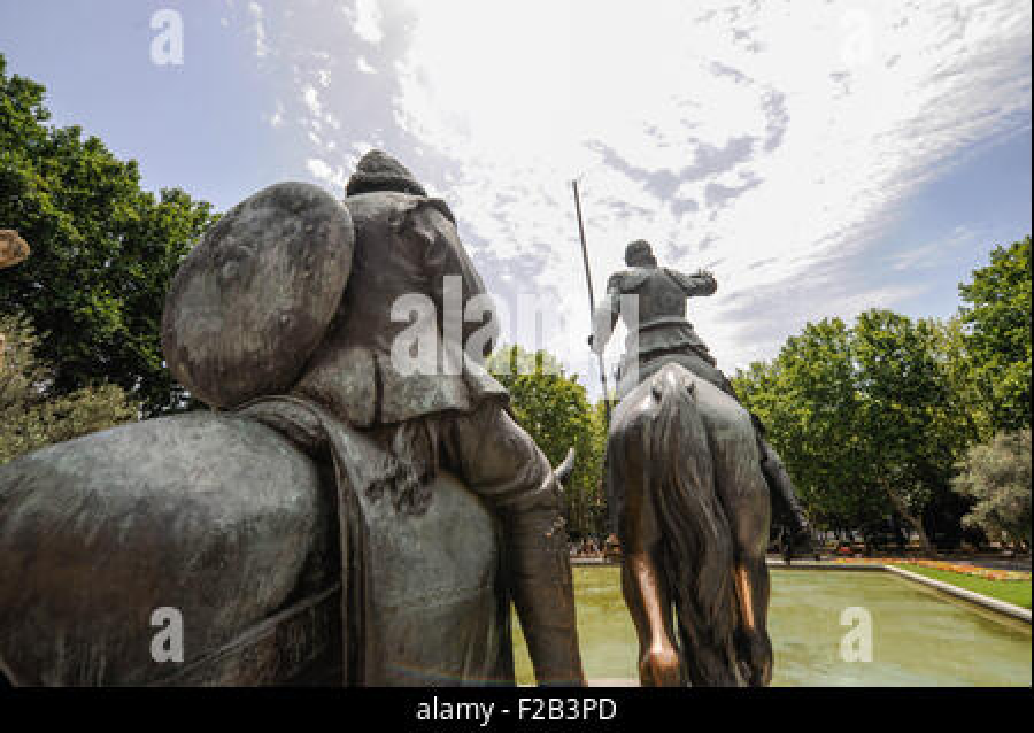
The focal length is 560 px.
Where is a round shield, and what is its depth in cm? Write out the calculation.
Position in the image: (258, 295)
Edges: (194, 394), (325, 191)
Size in pixels = sqrt((325 - 194)^2 + (394 - 191)^2) = 242 px
True size: about 72.8 cm
Depth = focal length * true size / size in pixels = 560 * 72.8 / 242 = 168.5 cm
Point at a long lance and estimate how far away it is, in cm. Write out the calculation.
Position in the image: (591, 299)
Edges: (575, 180), (610, 423)
Size in pixels = sqrt((610 - 575)^2 + (423 - 180)^2) = 246 px
True size: about 171.0 cm
Depth = focal length * true size / size in pixels = 560 * 171.0 / 246 = 389.3 cm
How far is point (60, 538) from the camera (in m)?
1.21
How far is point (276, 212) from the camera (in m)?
1.76
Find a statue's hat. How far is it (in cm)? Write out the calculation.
Position in the image: (382, 175)
Edges: (355, 173), (426, 191)
Size in pixels = sqrt((426 - 355)^2 + (191 - 173)^2) = 73 px
True size: about 29.5 cm
Depth = focal length * true size / size in pixels = 560 * 29.5 / 73 = 226.3 cm
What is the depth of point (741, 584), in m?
2.41
